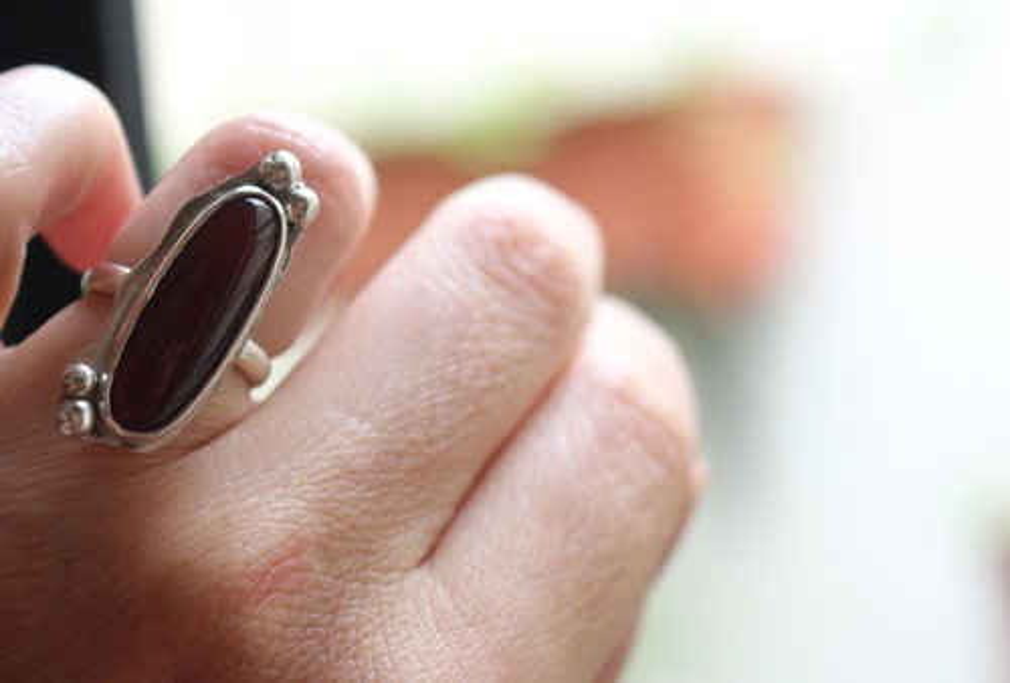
The dark red stone seen at (x=194, y=314) lies at a distance from the spot at pixel (x=275, y=241) of about 10 millimeters.
The camera sees the ring seen at (x=186, y=310) at a depth of 146 millimeters.
The distance of the sterling silver setting seen at (x=142, y=287) from the ring seen at (x=186, y=310) is about 4 millimeters.
The depth of the dark red stone seen at (x=194, y=314) is 146 millimeters.
